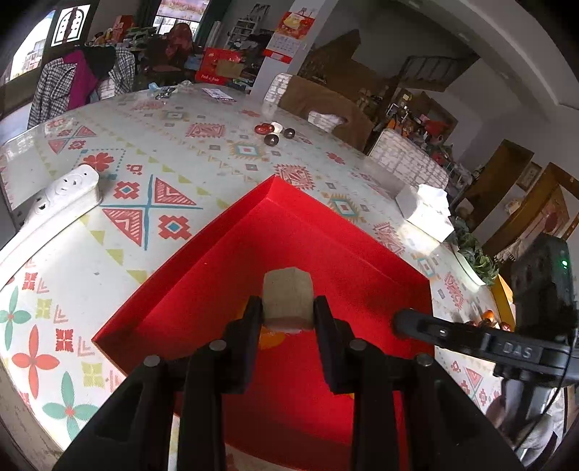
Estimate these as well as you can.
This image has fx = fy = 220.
(1) Measure how far the open red box located at (224,261) and the point at (322,249) are from each other. Report lengths in mm. Tell me briefly.
Solution: Around 108 mm.
(2) Which one is more in the foreground, the pale beige fruit chunk located at (288,299) or the orange located at (271,339)? Tell me briefly.
Solution: The pale beige fruit chunk.
(3) Determine whether the open red box located at (224,261) or the point at (312,148) is closer to the camera. Tell me briefly.
Solution: I'd say the open red box located at (224,261).
(4) The point at (446,299) — depth (mm)? Tell me briefly.
Solution: I'd estimate 294 mm.
(5) Camera distance of the white tissue box located at (427,212) (mm)? Tell me briefly.
Solution: I'd say 392 mm.
